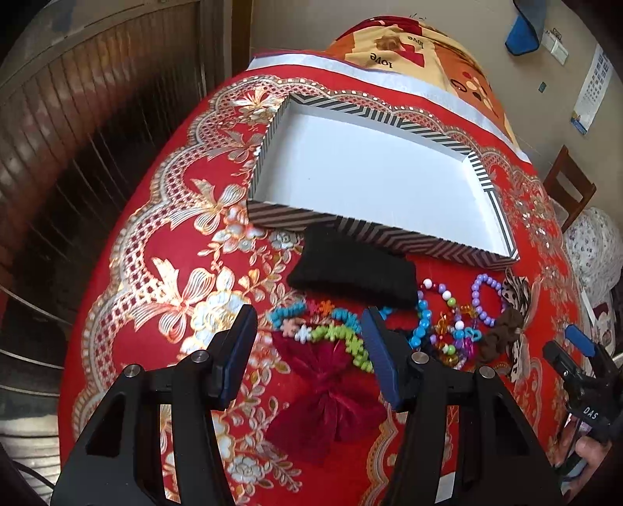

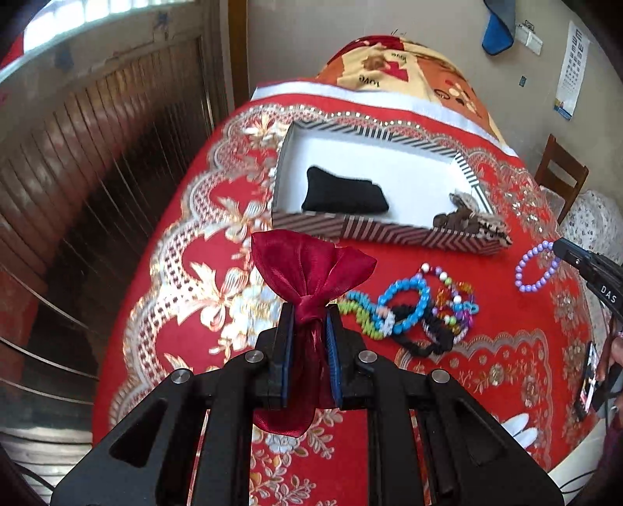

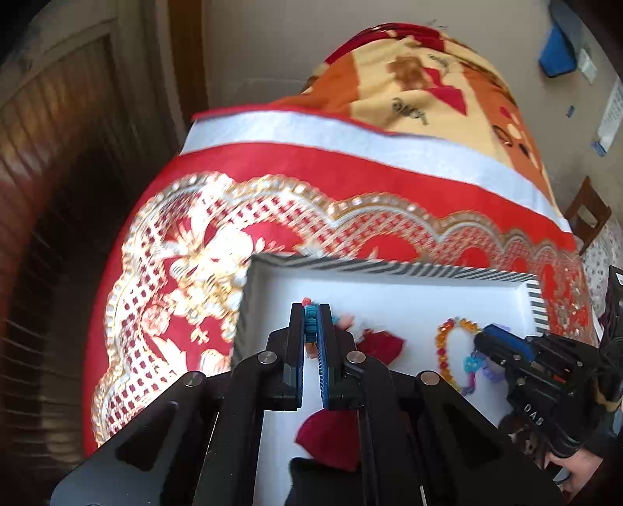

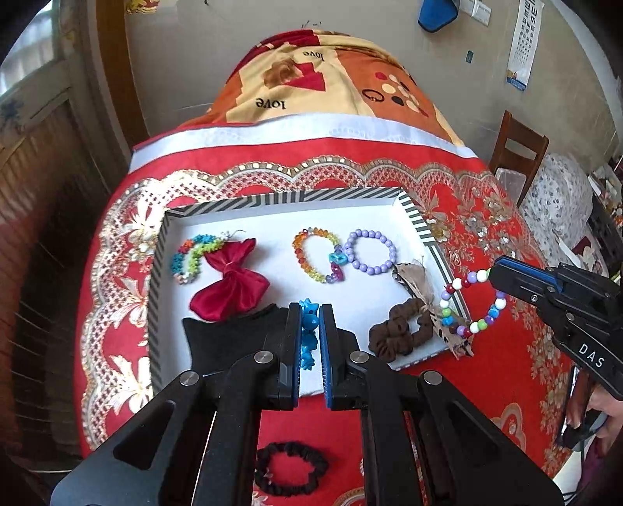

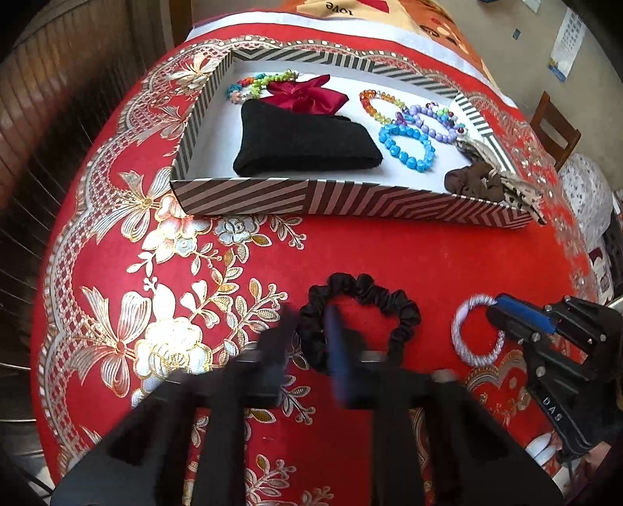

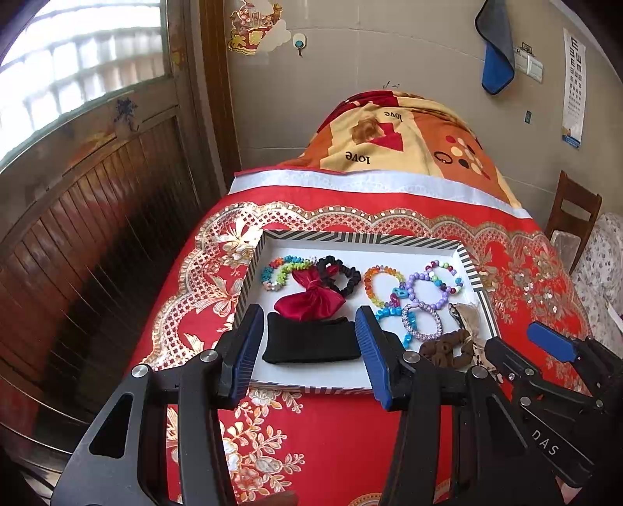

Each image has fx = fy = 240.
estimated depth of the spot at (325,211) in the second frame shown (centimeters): 28.4
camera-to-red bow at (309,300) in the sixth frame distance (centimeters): 28.6
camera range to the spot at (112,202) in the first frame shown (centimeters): 30.0
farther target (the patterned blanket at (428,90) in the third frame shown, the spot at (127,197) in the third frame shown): spot at (127,197) in the third frame shown
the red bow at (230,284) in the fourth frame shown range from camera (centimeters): 22.9
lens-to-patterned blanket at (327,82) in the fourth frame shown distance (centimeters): 37.0
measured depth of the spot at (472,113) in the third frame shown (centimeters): 24.4
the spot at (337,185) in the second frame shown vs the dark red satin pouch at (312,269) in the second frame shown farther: spot at (337,185) in the second frame shown
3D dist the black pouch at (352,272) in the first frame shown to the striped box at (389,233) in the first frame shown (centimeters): 5.6
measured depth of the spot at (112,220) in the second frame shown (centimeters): 29.2
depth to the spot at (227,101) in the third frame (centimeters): 47.4
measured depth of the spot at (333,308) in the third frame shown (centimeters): 18.5
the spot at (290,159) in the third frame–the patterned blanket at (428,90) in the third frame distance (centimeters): 22.1
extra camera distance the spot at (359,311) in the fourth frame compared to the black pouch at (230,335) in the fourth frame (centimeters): 5.7
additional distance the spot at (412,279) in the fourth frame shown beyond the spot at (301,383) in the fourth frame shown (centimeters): 4.2
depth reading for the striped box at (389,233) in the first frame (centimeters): 20.5
